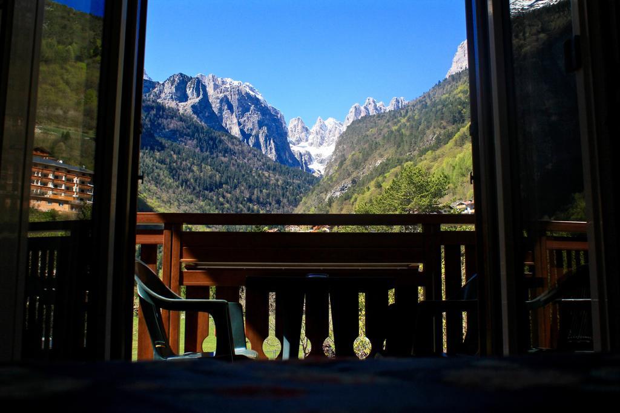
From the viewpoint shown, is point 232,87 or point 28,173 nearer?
point 28,173

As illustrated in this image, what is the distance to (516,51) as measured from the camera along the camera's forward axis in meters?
1.88

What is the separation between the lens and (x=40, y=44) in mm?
1403

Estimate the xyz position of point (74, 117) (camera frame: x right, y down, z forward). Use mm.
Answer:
(-750, -286, 1673)

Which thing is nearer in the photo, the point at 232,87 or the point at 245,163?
the point at 245,163

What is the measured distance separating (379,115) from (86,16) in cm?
2037

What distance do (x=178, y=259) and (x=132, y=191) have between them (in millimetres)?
1411

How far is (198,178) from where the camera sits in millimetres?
18234

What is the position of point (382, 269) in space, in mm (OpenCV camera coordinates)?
(480, 418, 3453)

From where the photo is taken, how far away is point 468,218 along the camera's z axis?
336cm

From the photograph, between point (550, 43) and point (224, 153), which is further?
point (224, 153)

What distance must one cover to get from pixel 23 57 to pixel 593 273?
162 cm

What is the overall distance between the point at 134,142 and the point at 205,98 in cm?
2460

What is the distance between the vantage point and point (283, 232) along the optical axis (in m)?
3.43

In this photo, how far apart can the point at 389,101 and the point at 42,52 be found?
862 inches

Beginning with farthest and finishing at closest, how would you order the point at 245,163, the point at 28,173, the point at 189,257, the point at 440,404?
the point at 245,163 → the point at 189,257 → the point at 28,173 → the point at 440,404

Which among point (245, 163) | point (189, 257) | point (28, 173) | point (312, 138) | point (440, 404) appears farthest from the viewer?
point (312, 138)

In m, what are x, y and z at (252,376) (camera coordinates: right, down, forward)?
(-0.06, 0.18, 0.54)

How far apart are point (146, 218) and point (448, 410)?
311 cm

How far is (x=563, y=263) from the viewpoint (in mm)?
1644

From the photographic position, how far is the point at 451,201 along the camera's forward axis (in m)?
16.3

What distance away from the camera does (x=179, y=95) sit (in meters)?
22.4

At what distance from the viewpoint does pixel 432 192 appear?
1727 cm
